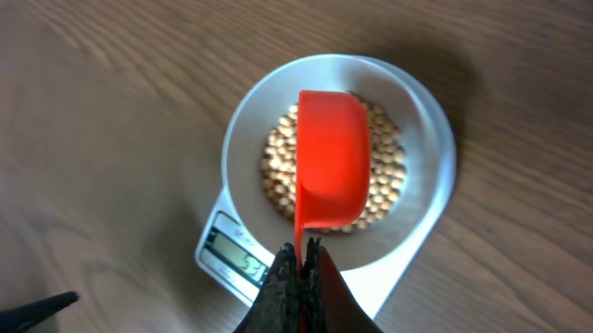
the red scoop at (334,158) camera depth:
99 mm
3D distance between the red scoop at (334,158) and the point at (307,292):
44 mm
the bowl at (426,129) distance from viewpoint:
184 mm
which nearer the point at (220,40) vs the point at (307,292):
The point at (307,292)
distance the bowl at (426,129) to the point at (199,107):
206 mm
deeper of the point at (216,76) and the point at (385,162):
The point at (216,76)
the point at (129,129) camera distance:
321 mm
range to the point at (21,136):
381 mm
